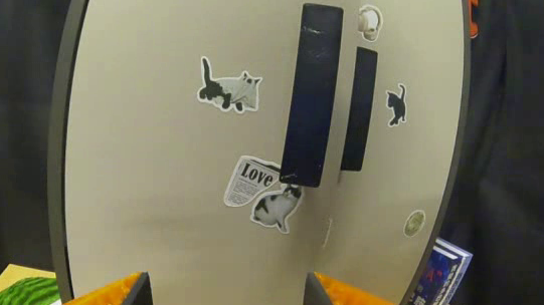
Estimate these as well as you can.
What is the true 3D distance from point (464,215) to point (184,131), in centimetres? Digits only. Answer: 83.4
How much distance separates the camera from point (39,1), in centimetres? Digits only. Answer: 46.4
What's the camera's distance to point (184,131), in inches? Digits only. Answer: 9.8
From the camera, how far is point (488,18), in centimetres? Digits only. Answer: 66.2
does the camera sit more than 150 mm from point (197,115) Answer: yes
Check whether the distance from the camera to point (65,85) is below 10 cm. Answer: no
